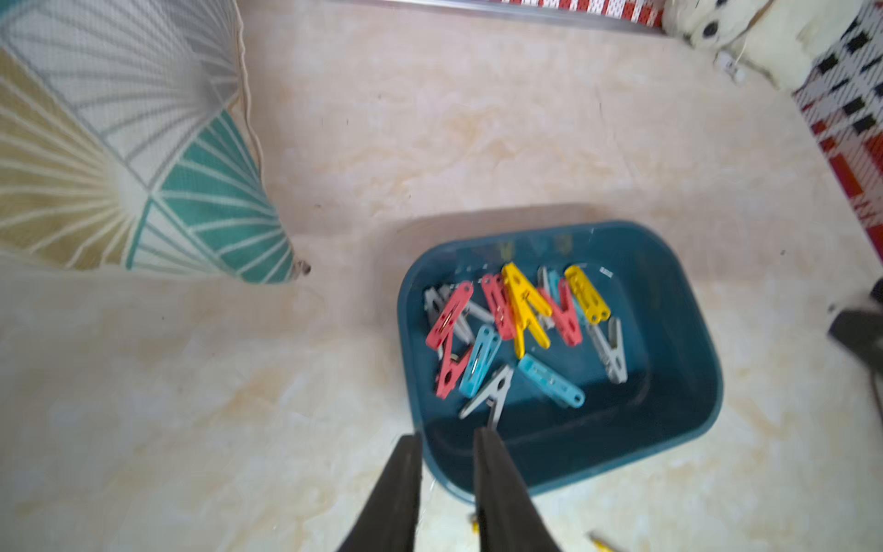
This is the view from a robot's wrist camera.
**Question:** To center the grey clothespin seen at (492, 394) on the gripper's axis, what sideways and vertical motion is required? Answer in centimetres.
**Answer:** right: 4 centimeters and down: 11 centimeters

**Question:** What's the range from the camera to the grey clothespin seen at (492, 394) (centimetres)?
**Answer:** 25 centimeters

